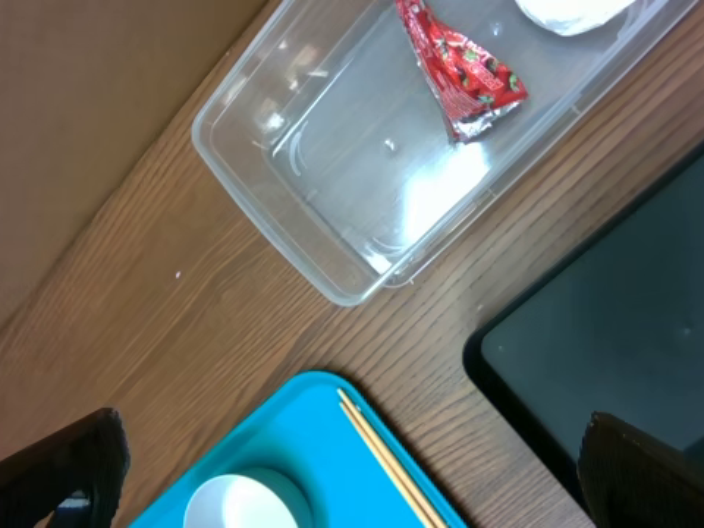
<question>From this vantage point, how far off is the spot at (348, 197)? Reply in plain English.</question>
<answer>The range from the camera to the spot at (348, 197) is 421 mm.</answer>
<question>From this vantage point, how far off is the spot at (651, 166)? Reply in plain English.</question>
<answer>The range from the camera to the spot at (651, 166) is 345 mm.</answer>
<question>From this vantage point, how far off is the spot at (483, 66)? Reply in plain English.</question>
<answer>The range from the camera to the spot at (483, 66) is 363 mm.</answer>
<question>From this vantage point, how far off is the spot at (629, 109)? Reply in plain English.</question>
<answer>The range from the camera to the spot at (629, 109) is 349 mm.</answer>
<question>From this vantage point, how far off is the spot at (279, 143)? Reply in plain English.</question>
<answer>The range from the camera to the spot at (279, 143) is 434 mm.</answer>
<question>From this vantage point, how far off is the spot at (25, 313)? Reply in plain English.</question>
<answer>The range from the camera to the spot at (25, 313) is 564 mm.</answer>
